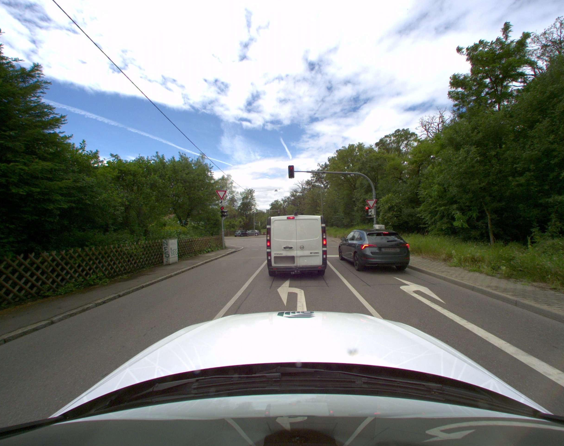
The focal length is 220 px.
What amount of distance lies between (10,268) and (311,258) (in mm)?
6757

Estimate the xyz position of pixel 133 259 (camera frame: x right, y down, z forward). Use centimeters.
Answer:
(-552, 134, 862)

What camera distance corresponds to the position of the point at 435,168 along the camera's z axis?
1504 cm

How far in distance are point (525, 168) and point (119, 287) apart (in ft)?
53.3

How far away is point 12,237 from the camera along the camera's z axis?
515 centimetres

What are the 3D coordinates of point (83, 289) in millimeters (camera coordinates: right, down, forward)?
(-5334, 1783, 6284)

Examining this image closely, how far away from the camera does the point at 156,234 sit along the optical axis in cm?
1183

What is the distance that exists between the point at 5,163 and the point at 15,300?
2.74 m

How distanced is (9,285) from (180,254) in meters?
6.51

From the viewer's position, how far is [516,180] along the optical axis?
31.9 feet

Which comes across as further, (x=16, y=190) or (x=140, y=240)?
(x=140, y=240)

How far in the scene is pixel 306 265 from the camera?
662 cm

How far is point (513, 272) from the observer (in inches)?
217

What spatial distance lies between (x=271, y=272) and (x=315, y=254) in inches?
62.6

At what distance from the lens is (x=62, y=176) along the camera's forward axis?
18.4ft

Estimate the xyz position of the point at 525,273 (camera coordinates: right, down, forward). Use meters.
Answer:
(6.15, 1.27, 5.31)

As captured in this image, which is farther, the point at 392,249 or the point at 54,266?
the point at 392,249

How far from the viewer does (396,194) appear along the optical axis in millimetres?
20635

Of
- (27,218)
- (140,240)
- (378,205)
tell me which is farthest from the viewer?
(378,205)

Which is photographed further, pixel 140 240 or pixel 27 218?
pixel 140 240

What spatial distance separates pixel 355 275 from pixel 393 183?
21.2 metres

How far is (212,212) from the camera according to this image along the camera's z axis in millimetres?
18360

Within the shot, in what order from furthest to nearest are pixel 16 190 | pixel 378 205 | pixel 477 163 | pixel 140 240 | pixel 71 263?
pixel 378 205 → pixel 477 163 → pixel 140 240 → pixel 71 263 → pixel 16 190
